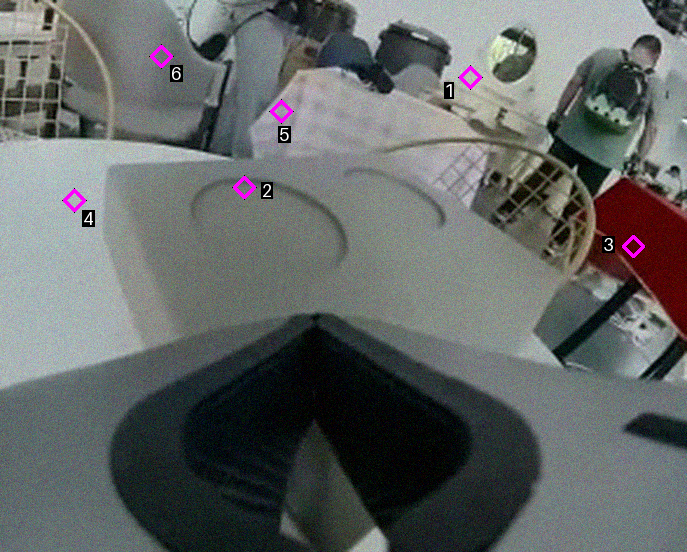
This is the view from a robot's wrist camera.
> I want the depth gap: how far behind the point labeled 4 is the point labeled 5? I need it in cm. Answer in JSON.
{"result_cm": 77.9}
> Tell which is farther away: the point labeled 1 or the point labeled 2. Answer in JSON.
{"result": "point labeled 1"}
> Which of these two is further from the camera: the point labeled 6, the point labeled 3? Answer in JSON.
{"result": "point labeled 3"}
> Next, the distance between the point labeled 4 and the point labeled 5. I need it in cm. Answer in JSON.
{"result_cm": 90.0}
